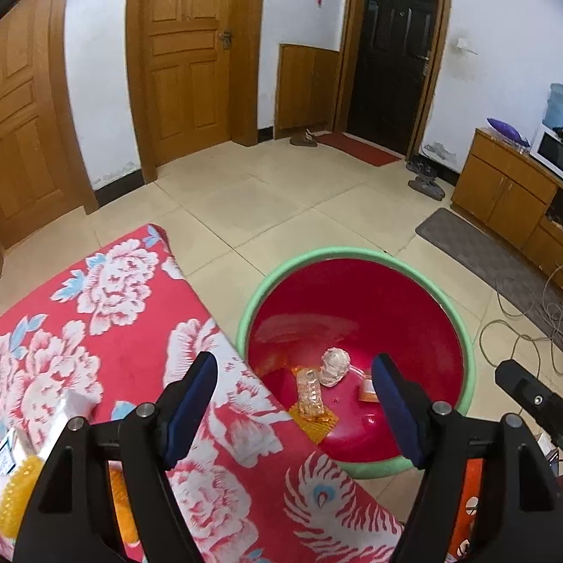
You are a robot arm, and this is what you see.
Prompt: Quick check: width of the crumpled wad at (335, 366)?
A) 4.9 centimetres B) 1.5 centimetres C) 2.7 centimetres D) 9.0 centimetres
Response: A)

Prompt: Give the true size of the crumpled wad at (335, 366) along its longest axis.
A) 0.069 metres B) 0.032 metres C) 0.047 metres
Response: A)

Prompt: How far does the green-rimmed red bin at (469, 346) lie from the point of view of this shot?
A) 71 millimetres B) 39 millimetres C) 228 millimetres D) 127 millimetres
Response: C)

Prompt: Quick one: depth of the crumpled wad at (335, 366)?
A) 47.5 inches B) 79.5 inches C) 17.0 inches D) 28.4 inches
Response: C)

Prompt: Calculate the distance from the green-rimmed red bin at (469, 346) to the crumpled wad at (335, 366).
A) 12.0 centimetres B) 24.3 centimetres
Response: B)

